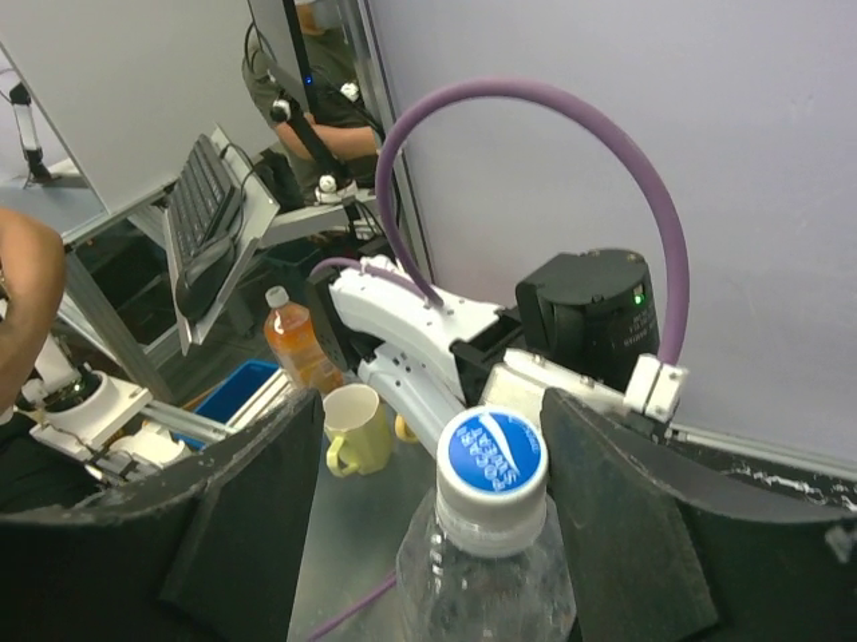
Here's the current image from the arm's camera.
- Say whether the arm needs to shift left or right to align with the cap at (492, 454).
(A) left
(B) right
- B
